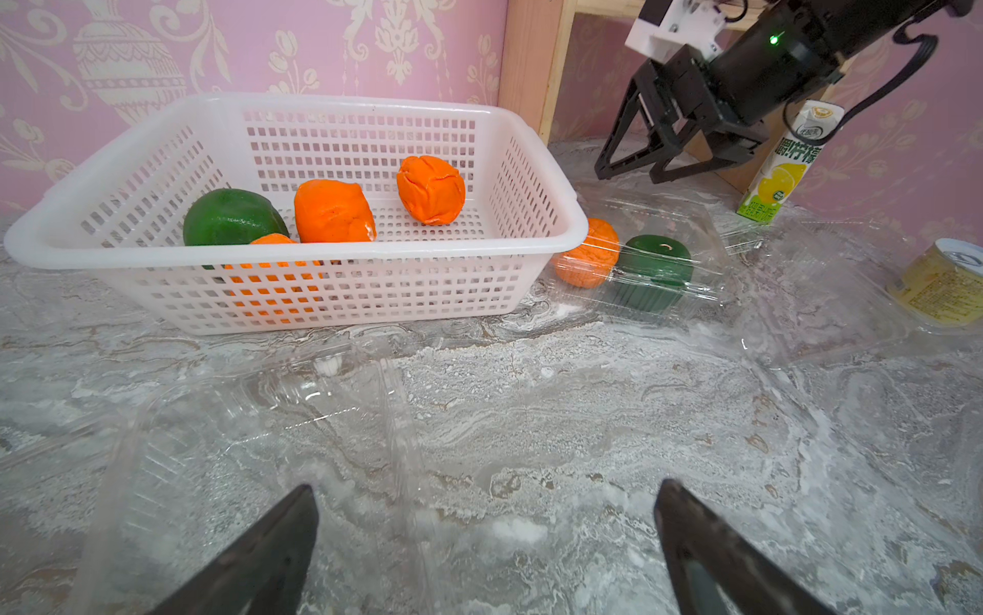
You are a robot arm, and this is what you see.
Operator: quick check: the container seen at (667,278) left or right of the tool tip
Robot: right
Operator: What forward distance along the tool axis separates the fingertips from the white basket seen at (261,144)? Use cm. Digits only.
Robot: 34.8
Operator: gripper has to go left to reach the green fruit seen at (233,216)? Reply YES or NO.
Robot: YES
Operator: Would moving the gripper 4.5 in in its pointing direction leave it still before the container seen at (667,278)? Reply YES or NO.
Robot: YES
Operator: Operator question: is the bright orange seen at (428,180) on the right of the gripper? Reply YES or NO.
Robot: NO
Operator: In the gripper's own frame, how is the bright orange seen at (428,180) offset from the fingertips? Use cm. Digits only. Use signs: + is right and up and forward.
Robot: -6.4, 2.9, 32.6
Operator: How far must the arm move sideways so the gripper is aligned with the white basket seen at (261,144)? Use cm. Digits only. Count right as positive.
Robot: -24.8
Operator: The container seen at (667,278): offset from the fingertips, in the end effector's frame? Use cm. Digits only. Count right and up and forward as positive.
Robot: 17.1, -4.1, 24.0
